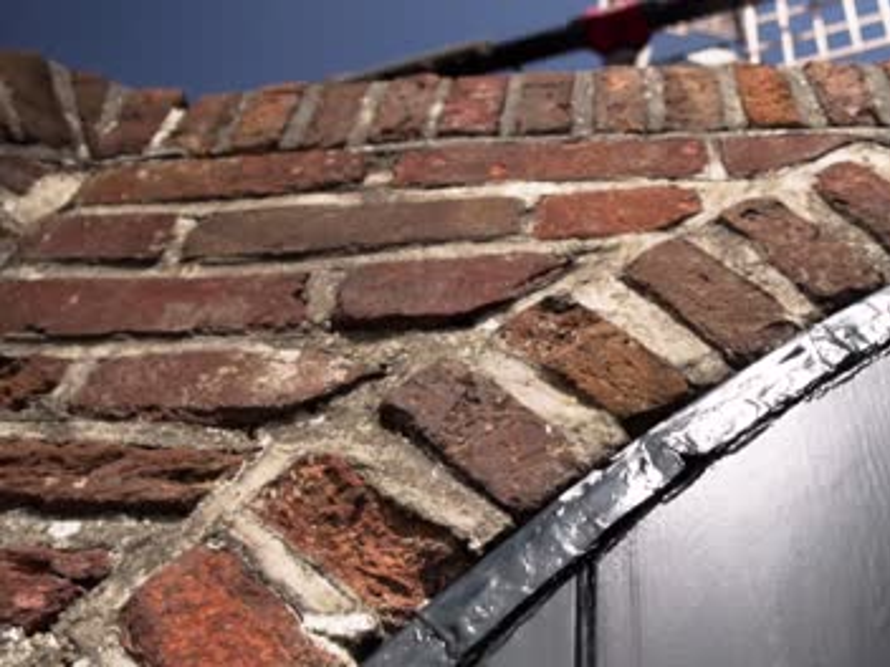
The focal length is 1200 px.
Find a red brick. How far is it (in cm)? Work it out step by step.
Location: (350, 228)
Endpoints: (188, 238), (519, 216)
Size in pixels = sqrt((519 - 188)^2 + (238 - 216)^2) = 332 px
Real size ≈ 21.0 cm
Depth = focal length * real size / size in pixels = 1200 * 21.0 / 332 = 75.9 cm
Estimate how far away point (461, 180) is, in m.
0.79
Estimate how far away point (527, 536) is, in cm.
62.3
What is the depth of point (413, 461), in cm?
64.6
